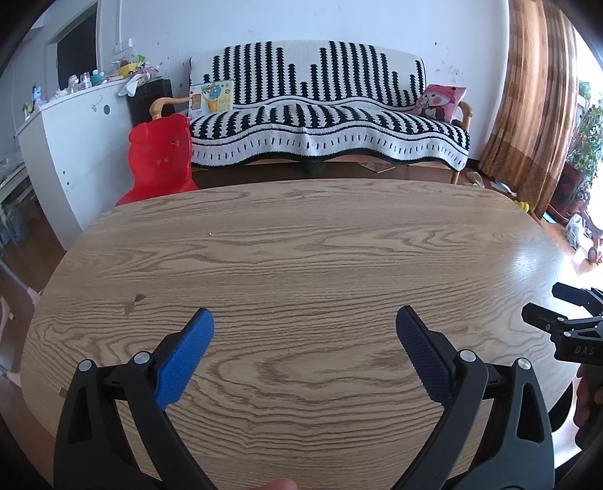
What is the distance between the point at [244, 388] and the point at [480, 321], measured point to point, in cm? 28.7 centimeters.
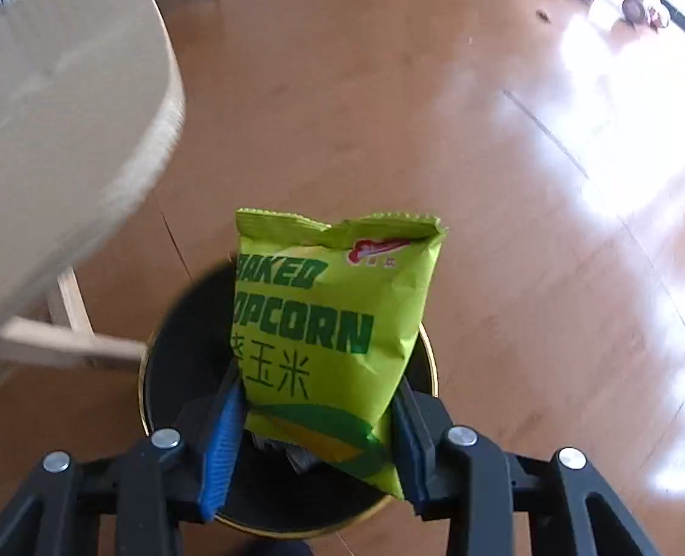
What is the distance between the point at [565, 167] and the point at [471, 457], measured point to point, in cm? 82.7 centimeters.
